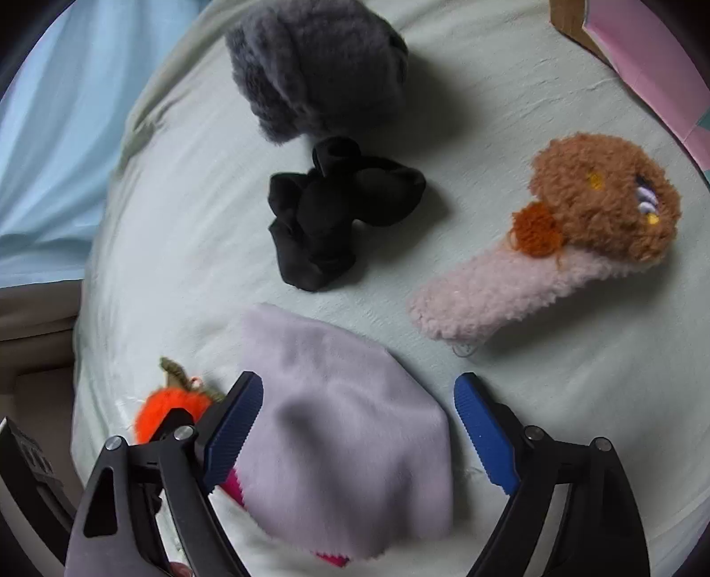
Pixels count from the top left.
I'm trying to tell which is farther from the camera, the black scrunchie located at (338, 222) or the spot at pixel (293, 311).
spot at pixel (293, 311)
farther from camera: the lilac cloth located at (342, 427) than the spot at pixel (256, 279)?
no
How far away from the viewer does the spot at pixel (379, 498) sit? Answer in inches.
3.4
